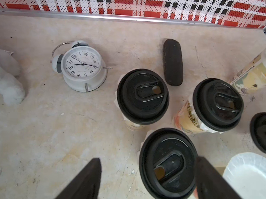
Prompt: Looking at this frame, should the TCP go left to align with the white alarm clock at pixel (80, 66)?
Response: yes

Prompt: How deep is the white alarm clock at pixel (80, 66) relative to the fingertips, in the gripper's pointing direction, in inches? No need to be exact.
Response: 12

